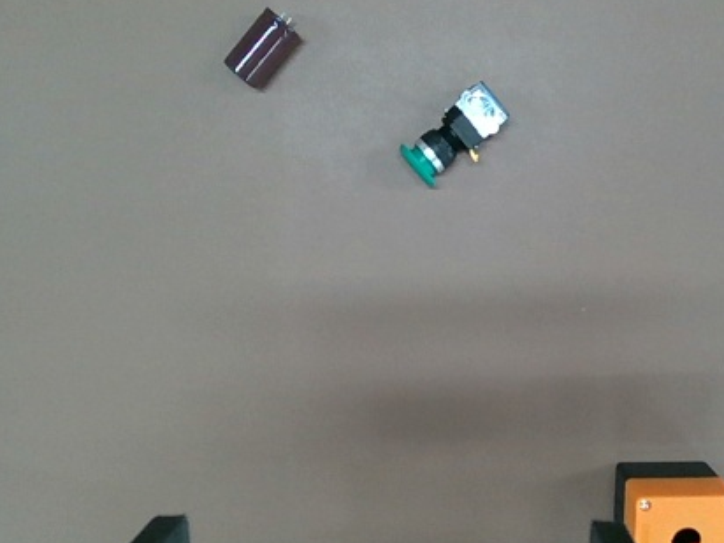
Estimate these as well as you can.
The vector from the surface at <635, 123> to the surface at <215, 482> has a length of 44.3 centimeters.
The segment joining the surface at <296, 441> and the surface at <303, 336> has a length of 8.9 centimeters.
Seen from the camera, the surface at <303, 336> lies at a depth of 55.1 centimeters.
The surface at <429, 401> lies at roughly 54.6 centimeters from the camera.
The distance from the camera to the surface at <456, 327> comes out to 53.5 centimeters.
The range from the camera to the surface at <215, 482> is 57.9 centimeters.
